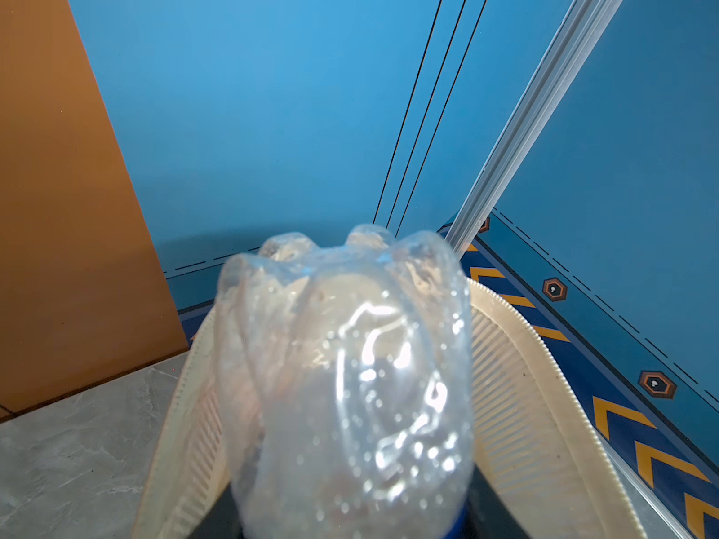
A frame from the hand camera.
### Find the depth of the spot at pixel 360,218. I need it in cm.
Roughly 50.9 cm

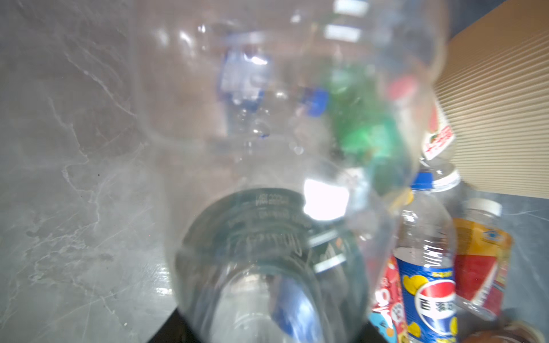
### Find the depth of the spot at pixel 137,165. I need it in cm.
Roughly 19.6 cm

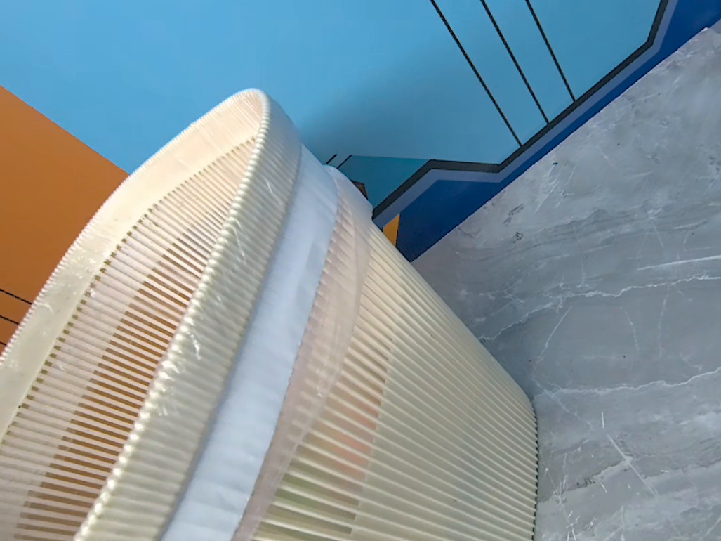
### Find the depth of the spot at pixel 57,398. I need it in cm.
Roughly 34.4 cm

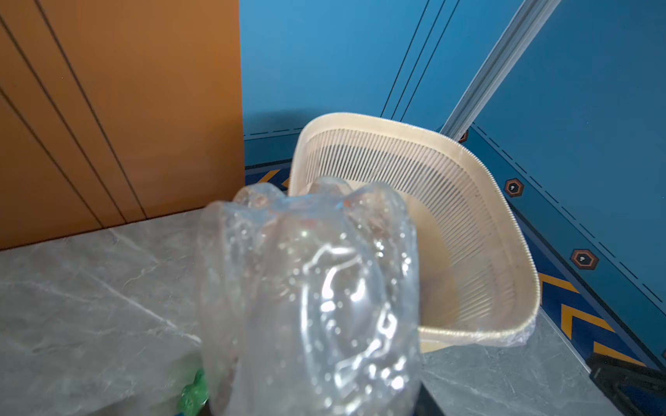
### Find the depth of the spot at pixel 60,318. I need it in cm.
Roughly 38.3 cm

